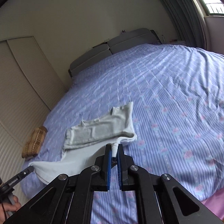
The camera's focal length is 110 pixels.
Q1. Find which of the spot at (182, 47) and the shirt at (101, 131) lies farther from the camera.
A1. The spot at (182, 47).

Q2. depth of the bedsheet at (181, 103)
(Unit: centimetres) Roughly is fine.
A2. Approximately 30 centimeters.

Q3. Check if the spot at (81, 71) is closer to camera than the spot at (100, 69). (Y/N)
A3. N.

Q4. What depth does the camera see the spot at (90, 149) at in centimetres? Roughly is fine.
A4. Approximately 35 centimeters.

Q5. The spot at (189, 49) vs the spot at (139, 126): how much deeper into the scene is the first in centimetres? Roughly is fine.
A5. Approximately 33 centimeters.

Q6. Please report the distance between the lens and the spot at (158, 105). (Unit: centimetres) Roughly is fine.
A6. Approximately 34 centimeters.

